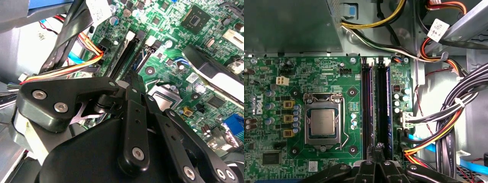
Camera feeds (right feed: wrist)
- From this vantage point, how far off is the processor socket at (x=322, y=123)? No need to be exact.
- From the lens, the processor socket at (x=322, y=123) is about 19 cm away.
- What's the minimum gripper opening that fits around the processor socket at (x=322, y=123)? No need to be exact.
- The processor socket at (x=322, y=123) measures 3 cm across.
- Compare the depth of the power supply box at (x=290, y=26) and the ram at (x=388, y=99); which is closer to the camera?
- The nearer to the camera, of the power supply box at (x=290, y=26) and the ram at (x=388, y=99), is the power supply box.
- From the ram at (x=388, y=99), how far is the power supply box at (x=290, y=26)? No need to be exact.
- Measured in 3D, the distance from the ram at (x=388, y=99) to the power supply box at (x=290, y=26) is 13 cm.
